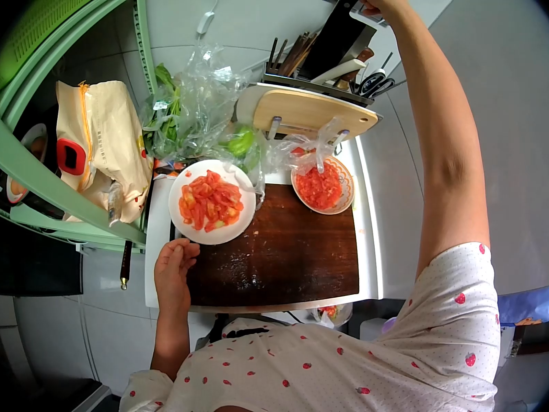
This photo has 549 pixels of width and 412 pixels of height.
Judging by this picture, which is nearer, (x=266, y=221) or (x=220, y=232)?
(x=220, y=232)

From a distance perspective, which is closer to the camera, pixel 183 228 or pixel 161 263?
pixel 161 263

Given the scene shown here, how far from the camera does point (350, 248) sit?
52.6 cm

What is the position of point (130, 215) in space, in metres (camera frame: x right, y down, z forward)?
(-0.276, 0.019, 0.335)

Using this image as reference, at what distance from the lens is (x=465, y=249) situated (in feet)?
0.377

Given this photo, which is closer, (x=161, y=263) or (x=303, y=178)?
(x=161, y=263)

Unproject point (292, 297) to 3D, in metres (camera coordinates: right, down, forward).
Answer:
(0.041, 0.216, 0.462)

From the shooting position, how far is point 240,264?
45.3 centimetres

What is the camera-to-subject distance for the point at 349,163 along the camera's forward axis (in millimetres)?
653

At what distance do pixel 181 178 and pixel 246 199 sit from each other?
159 millimetres

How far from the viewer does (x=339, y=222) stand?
0.548m

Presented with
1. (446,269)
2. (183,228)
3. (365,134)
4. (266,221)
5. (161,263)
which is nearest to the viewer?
(446,269)

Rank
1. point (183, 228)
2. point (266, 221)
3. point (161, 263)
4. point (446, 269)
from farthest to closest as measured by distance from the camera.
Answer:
point (266, 221) > point (183, 228) > point (161, 263) > point (446, 269)

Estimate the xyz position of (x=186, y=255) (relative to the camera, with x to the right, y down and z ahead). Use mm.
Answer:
(-155, 86, 341)

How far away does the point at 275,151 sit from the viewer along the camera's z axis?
0.451 m

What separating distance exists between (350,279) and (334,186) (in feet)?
0.824

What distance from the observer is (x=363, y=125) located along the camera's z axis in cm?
43.7

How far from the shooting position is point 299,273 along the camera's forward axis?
0.480 meters

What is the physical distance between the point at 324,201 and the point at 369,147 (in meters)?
0.288

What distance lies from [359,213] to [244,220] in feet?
1.136

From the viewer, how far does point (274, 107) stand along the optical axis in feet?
1.349

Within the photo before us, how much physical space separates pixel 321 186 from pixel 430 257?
1.253ft

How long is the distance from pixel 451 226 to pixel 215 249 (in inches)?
16.94
